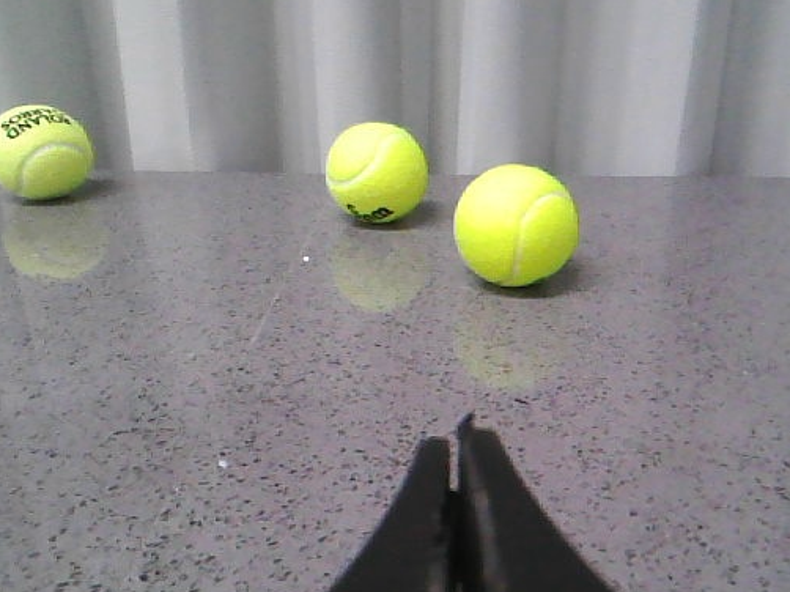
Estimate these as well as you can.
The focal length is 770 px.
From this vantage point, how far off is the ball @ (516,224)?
39.5 centimetres
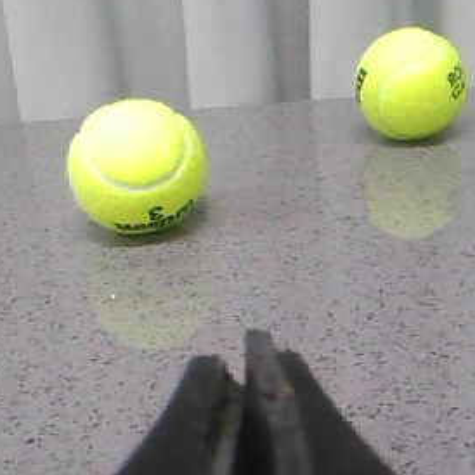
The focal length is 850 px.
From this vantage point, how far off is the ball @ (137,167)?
39.6 centimetres
